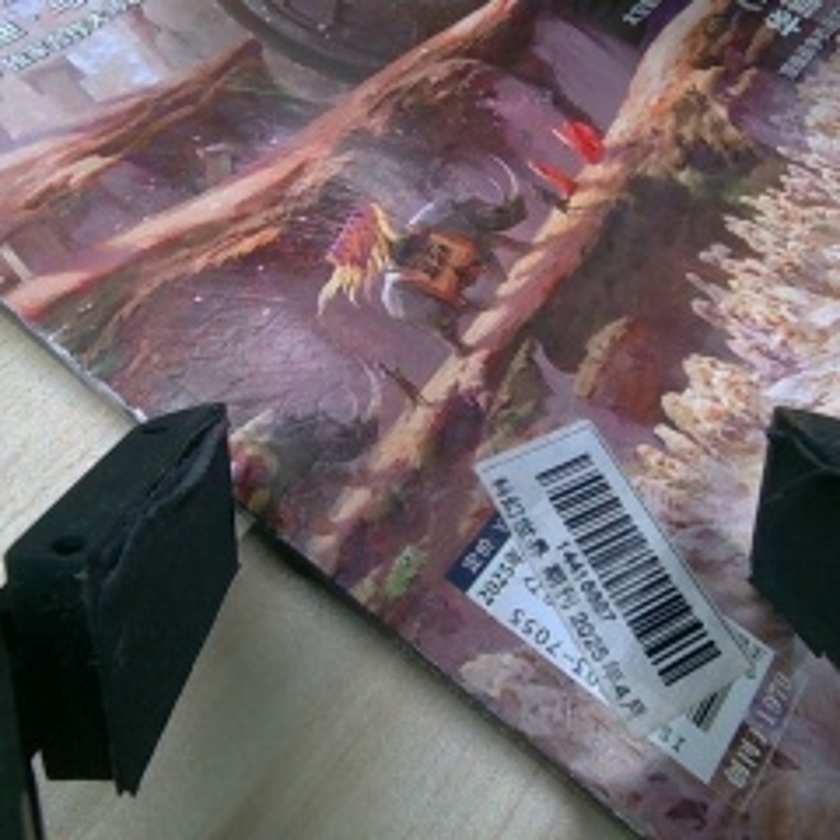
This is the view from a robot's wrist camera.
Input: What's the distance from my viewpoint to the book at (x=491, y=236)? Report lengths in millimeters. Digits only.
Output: 128
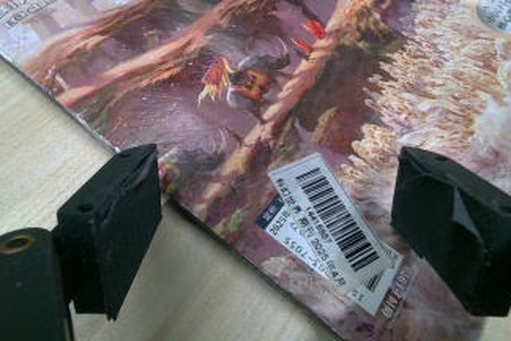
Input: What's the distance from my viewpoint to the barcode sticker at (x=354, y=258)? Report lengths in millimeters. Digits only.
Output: 98
